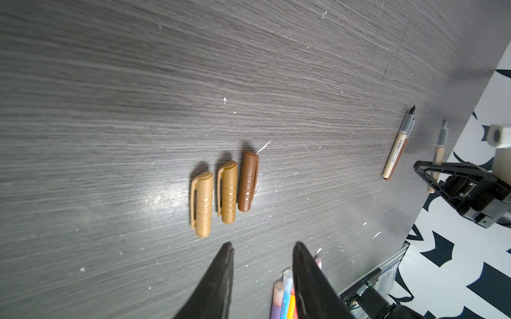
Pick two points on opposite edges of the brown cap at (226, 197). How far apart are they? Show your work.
Physical span ≈ 5.6 cm
Edges: (226, 223), (227, 162)
Span in the image = √((227 − 226)² + (223 − 162)²) = 61 px
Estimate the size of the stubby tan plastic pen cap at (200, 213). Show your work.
Physical span ≈ 5.7 cm
Edges: (199, 237), (202, 173)
Span in the image = √((202 − 199)² + (237 − 173)²) = 64 px
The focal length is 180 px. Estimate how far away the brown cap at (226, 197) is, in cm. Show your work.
Depth = focal length × physical span ÷ span in the image = 180 × 5.6 ÷ 61 = 16.5 cm
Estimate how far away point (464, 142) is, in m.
0.555
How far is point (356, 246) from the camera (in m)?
0.405
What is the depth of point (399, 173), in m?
0.382
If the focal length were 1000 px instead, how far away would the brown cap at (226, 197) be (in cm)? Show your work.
Depth = focal length × physical span ÷ span in the image = 1000 × 5.6 ÷ 61 = 91.8 cm
